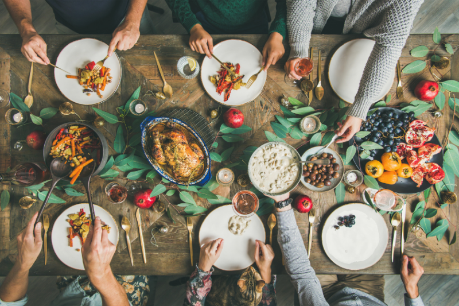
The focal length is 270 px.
Find the depth of the plate with roasted vegetables at (84, 73). In meters, please. approx. 0.998 meters
Camera-to-gold cutlery at (140, 235) range (meters)? approx. 1.022 meters
Give me the range from the camera to the white plate at (232, 242). In meters, please. approx. 1.029 meters
Q: distance between the gold cutlery at (140, 235) and the bowl of mashed potatoes at (275, 168) (meters)? approx. 0.574 meters
What's the camera's distance to the dark serving platter with fruit at (399, 151) (meters)? approx. 1.015 meters
Tell me how far into the scene the bowl of mashed potatoes at (275, 168) sits, measured from the camera. In meters, please. approx. 0.965 meters
How far from the camera would you say the spot at (262, 97) is (meters)? approx. 1.058 meters
